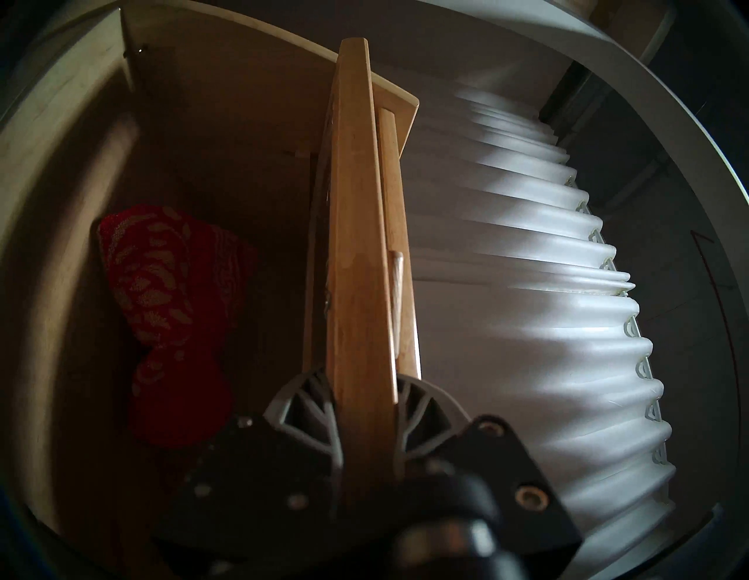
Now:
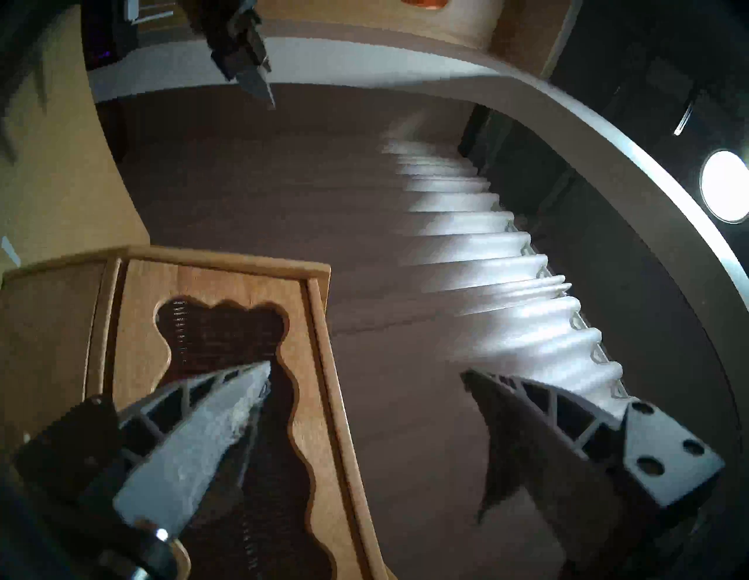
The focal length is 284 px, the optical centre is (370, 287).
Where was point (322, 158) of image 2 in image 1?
hidden
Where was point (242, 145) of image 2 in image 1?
hidden
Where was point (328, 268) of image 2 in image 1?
[416, 105]
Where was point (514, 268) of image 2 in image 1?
[579, 252]
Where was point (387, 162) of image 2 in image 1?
[462, 108]
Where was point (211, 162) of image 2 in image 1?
hidden
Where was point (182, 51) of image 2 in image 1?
out of view
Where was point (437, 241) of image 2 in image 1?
[503, 202]
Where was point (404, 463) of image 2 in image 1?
hidden
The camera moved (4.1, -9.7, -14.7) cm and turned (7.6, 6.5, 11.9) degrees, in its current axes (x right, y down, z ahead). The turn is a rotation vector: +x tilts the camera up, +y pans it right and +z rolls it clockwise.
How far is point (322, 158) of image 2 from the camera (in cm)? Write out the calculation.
Same point in image 1: hidden, so can't triangulate
Estimated depth ≈ 220.9 cm
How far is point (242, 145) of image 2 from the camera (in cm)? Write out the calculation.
Same point in image 1: hidden, so can't triangulate
Estimated depth ≈ 210.5 cm
